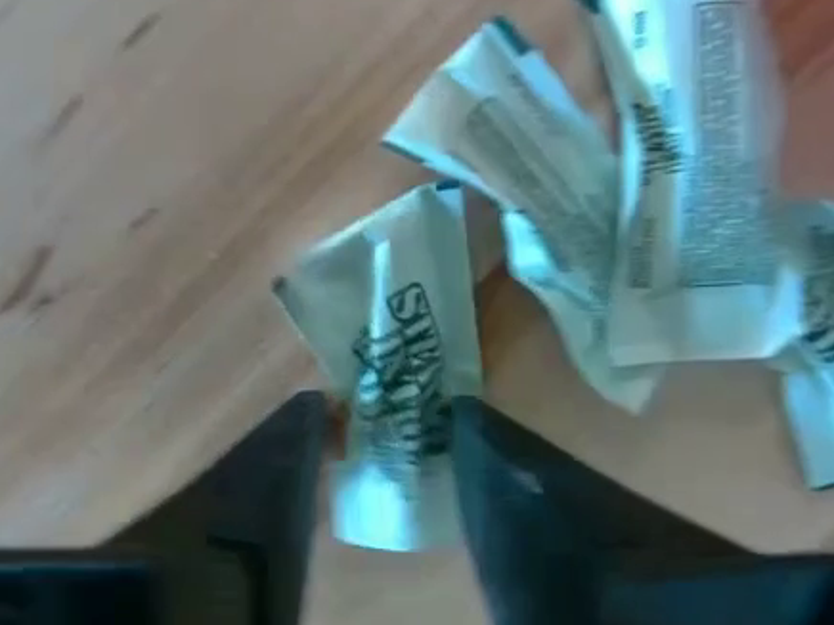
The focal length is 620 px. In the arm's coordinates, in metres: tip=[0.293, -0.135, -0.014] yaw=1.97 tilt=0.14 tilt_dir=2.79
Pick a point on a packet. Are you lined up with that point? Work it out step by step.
Packet: pixel (373, 295)
Spot straight below the gripper: (390, 429)
Offset right in the image ≈ -0.005 m
Offset up in the image ≈ 0.028 m
Image right, in the arm's axes = (cos(yaw), sin(yaw)) = (cos(1.97), sin(1.97)) = (-0.389, 0.921)
Image up, in the arm's axes = (-sin(yaw), cos(yaw)) = (-0.921, -0.389)
Move = offset right * image right + offset up * image up = -0.005 * (-0.389, 0.921) + 0.028 * (-0.921, -0.389) = (-0.024, -0.015) m
New position = tip + move = (0.293, -0.135) + (-0.024, -0.015) = (0.269, -0.150) m
Length of the move = sqrt((-0.024)^2 + (-0.015)^2) = 0.028 m
Lined up (within 0.02 m)? 0.028 >= 0.02, so no
